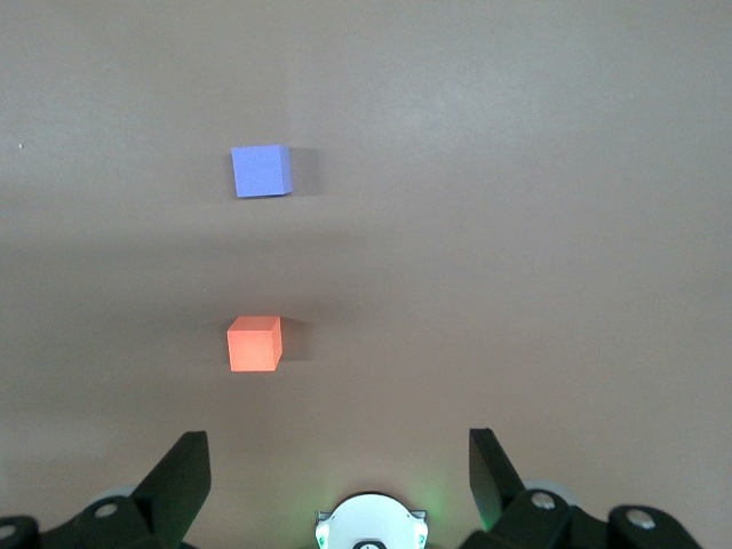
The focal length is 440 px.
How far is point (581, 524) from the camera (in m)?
0.10
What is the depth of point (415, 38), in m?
0.56
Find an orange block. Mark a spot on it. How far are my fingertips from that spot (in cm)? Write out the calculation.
Where the fingertips would meet: pixel (339, 437), depth: about 16.4 cm
Orange block: pixel (255, 336), depth: about 60.5 cm
Ahead = object depth - fingertip depth = 60.5 - 16.4 = 44.1 cm
Right of the fingertips: about -14.4 cm
Down from the fingertips: about 2.3 cm
Total distance = sqrt(ahead^2 + right^2 + down^2) = sqrt(44.1^2 + (-14.4)^2 + 2.3^2) = 46.4 cm
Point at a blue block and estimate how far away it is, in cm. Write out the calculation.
Location: (263, 174)
Opposite edges: (260, 146), (264, 195)
Apparent size = sqrt((264 - 260)^2 + (195 - 146)^2) = 49 px
True size: about 5.9 cm
Depth = focal length * true size / apparent size = 440 * 5.9 / 49 = 53.0 cm
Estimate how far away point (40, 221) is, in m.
0.62
